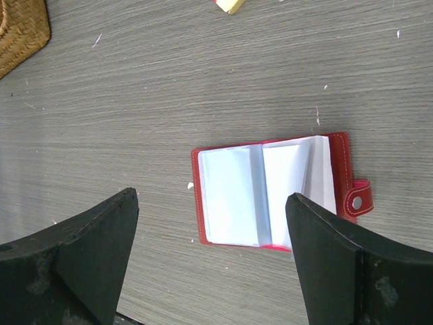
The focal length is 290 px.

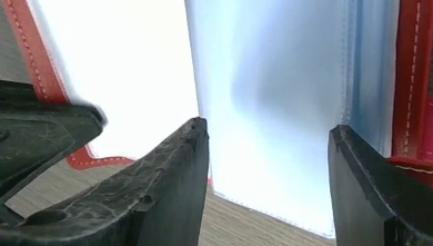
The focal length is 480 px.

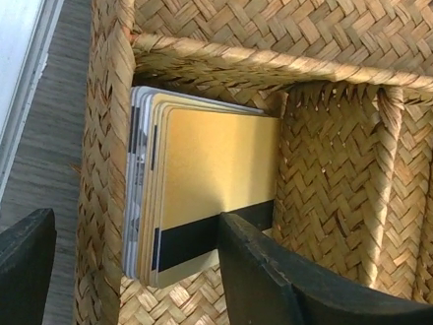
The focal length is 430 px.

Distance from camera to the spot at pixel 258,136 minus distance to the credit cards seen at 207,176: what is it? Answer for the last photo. Approx. 2.6 centimetres
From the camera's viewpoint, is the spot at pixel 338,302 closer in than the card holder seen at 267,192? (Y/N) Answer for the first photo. Y
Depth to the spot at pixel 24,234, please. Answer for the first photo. Approx. 52.5 centimetres
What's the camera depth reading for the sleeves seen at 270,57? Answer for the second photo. Approx. 14.9 centimetres
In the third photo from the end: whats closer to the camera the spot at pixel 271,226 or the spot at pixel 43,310 The spot at pixel 43,310
